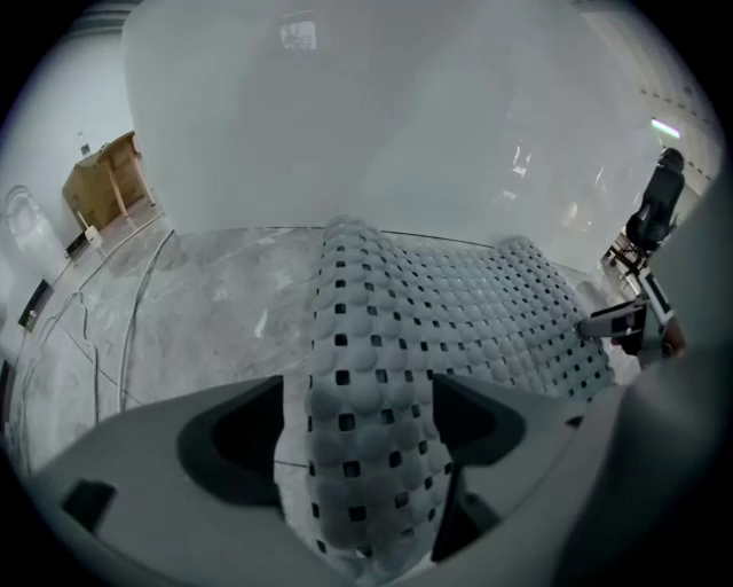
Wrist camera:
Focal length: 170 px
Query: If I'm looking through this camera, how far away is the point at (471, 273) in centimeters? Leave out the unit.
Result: 25.7
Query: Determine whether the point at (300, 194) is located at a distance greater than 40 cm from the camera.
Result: Nope.
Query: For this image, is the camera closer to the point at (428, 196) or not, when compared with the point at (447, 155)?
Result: Nope.
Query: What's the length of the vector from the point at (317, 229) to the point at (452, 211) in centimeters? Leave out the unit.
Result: 25.5
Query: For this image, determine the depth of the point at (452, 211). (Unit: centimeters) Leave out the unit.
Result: 28.4
